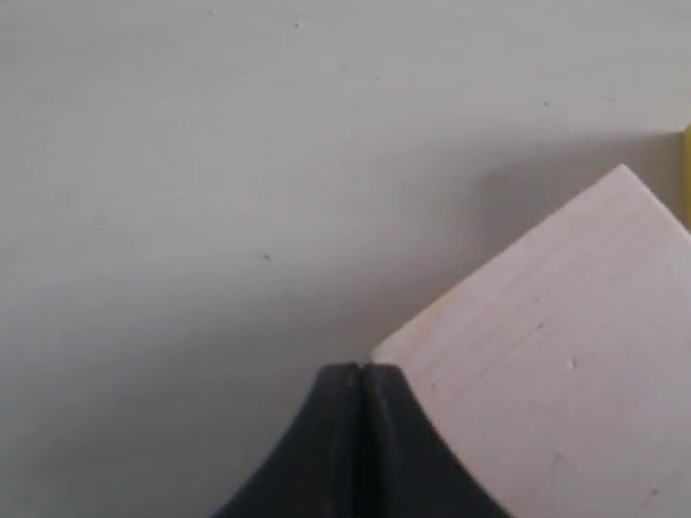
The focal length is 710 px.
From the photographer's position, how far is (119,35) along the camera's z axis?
27.4cm

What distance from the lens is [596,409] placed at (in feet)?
0.52

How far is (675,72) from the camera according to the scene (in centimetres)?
27.5

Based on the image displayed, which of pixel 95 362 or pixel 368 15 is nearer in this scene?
pixel 95 362

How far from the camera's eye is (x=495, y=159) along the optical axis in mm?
262

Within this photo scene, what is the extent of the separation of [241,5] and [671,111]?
0.565ft

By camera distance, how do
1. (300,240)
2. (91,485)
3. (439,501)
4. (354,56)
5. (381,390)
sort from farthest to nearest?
(354,56) > (300,240) > (91,485) > (381,390) > (439,501)

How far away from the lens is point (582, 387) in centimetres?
16.0

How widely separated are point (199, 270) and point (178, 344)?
0.085ft

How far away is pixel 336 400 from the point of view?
10.1 cm

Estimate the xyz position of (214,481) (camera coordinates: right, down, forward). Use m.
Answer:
(-0.041, 0.070, 0.228)

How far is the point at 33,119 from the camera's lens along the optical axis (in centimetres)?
26.3

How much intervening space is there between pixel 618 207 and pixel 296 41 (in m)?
0.15

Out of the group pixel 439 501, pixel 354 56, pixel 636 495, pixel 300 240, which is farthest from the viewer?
pixel 354 56

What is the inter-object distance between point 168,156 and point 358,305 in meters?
0.09

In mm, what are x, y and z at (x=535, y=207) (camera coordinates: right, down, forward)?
(69, -19, 257)

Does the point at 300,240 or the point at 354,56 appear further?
the point at 354,56

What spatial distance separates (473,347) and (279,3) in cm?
17.8

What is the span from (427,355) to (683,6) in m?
0.21

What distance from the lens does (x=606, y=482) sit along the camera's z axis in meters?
0.15

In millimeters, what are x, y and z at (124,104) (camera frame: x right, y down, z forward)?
(-82, -58, 266)

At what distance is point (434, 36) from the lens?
0.28 m

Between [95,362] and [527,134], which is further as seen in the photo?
[527,134]
